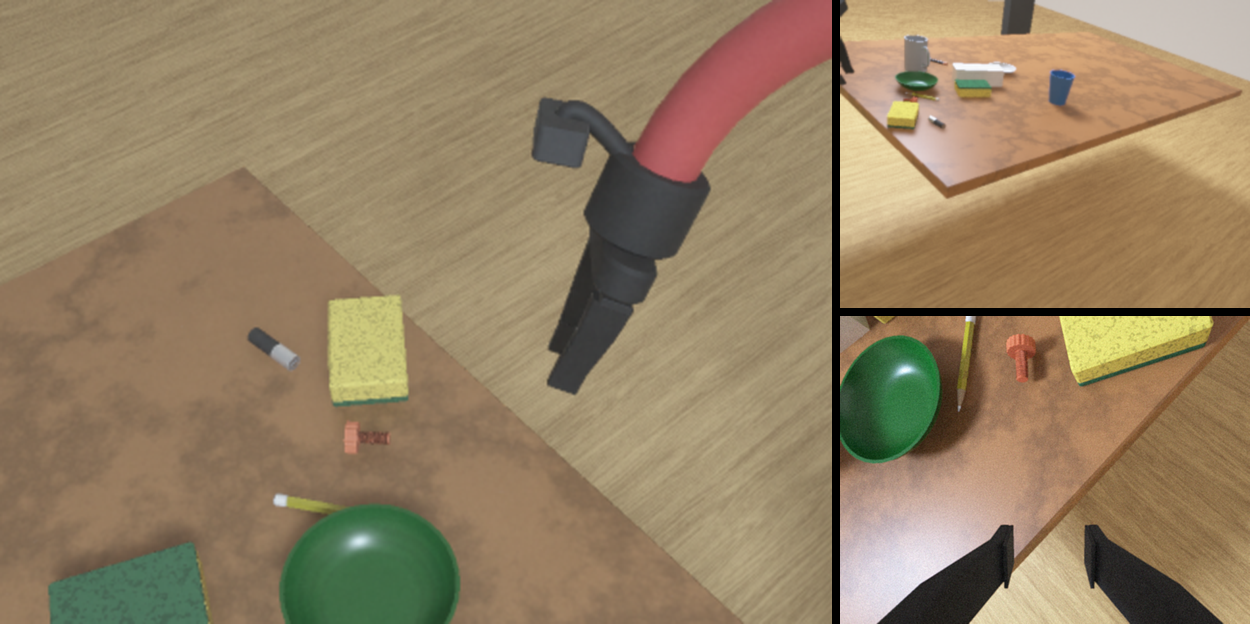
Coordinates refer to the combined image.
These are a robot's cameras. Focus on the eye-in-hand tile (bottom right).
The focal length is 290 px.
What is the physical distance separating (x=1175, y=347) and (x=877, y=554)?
1.005 ft

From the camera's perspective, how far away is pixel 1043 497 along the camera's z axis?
0.760 ft

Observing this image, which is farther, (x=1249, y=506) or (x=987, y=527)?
(x=1249, y=506)

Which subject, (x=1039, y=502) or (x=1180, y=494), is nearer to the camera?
(x=1039, y=502)

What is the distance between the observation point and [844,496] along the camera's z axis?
0.299 m

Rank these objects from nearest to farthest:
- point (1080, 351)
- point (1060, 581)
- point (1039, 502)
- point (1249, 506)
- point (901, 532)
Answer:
point (1080, 351) → point (1039, 502) → point (901, 532) → point (1249, 506) → point (1060, 581)

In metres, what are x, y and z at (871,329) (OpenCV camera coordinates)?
(-0.191, -0.154, 0.322)

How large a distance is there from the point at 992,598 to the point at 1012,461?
795mm

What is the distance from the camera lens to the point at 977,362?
270 millimetres

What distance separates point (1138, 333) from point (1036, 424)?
0.328ft

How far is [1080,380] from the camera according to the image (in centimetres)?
22.3

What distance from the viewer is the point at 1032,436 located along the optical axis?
0.795 feet

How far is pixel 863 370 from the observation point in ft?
0.940

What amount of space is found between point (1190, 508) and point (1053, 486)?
0.670 m

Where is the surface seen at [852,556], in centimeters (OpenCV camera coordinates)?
(-18.7, 8.4, 28.4)

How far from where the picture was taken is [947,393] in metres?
0.276

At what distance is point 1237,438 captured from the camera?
764mm
